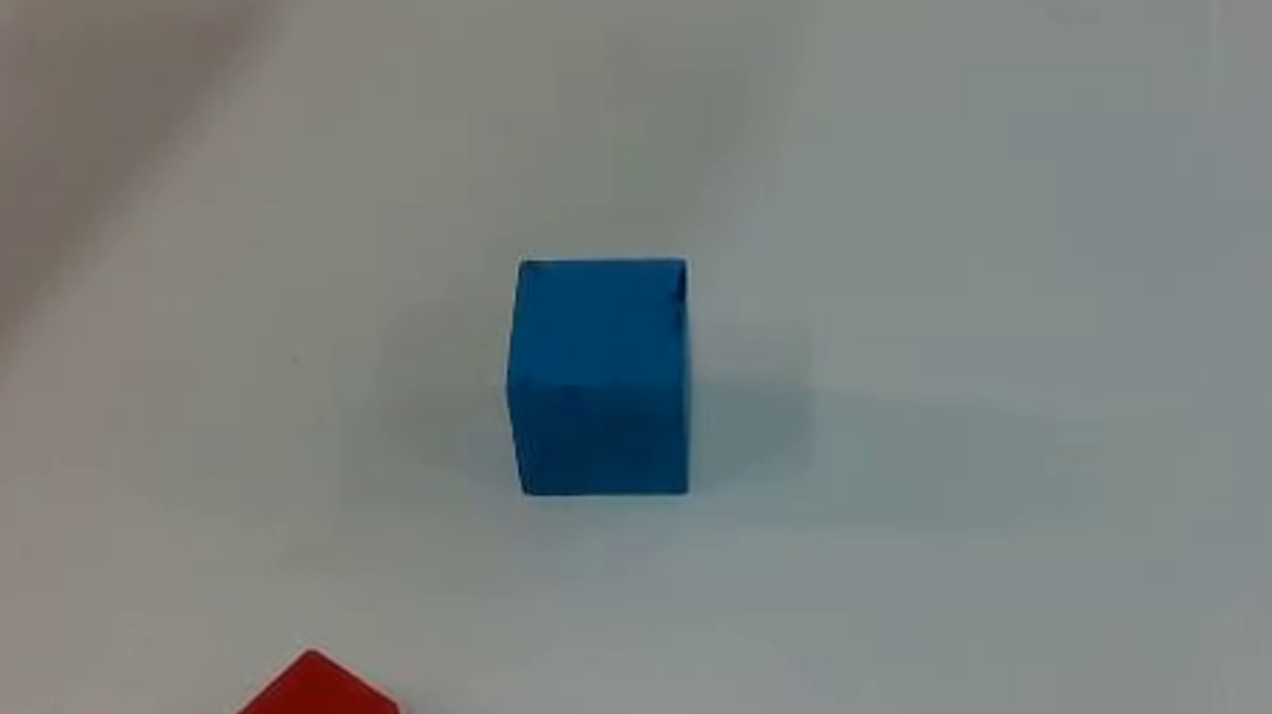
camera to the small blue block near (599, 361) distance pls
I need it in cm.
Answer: roughly 47.3 centimeters
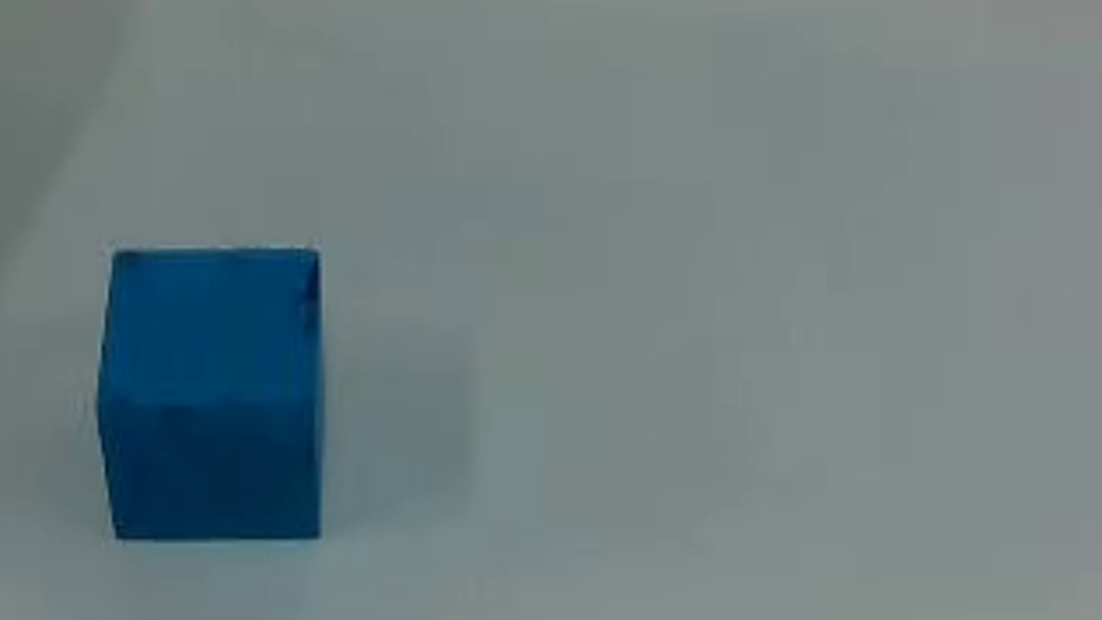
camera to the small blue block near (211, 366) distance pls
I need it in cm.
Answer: roughly 47.5 centimeters
